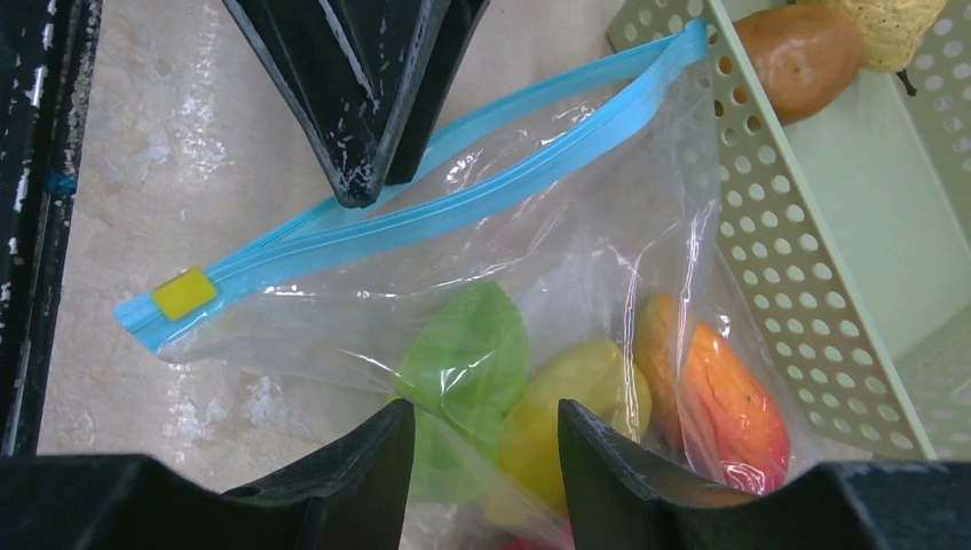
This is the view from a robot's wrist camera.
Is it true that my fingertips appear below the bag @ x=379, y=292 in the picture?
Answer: yes
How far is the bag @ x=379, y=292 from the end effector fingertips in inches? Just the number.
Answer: 4.6
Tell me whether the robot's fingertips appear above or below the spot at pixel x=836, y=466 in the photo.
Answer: above
